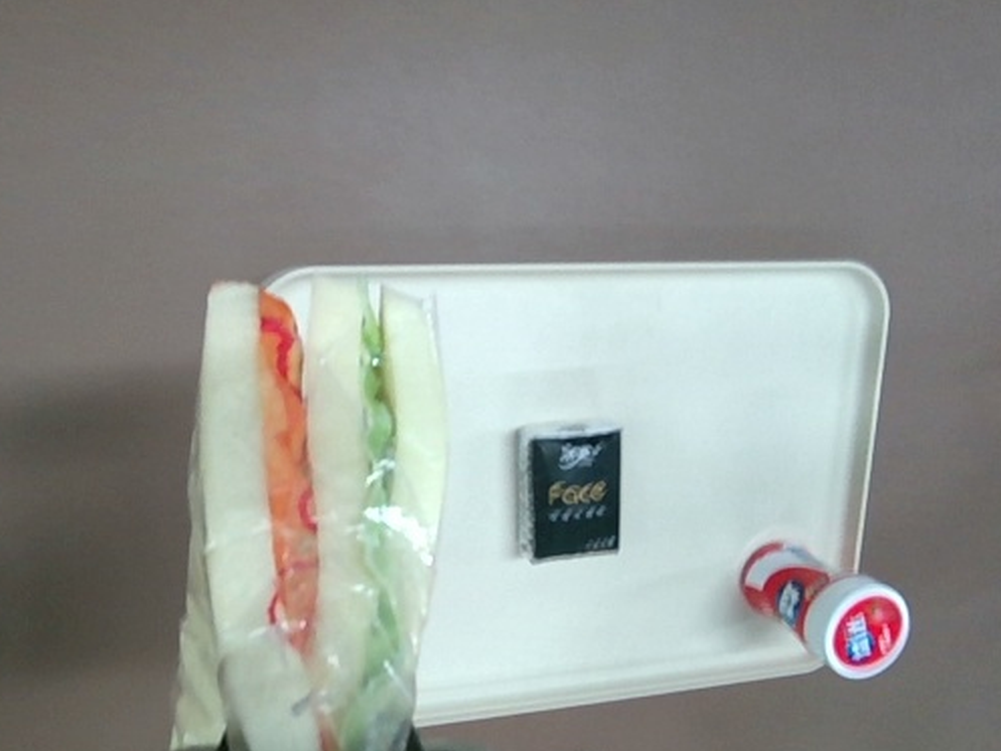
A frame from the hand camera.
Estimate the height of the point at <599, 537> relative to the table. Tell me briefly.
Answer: It's 0.019m up.
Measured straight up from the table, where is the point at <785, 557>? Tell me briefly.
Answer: It's 0.020m up.
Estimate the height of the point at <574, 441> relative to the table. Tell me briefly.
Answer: It's 0.017m up.
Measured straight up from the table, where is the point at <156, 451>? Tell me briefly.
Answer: Its height is 0.000m.
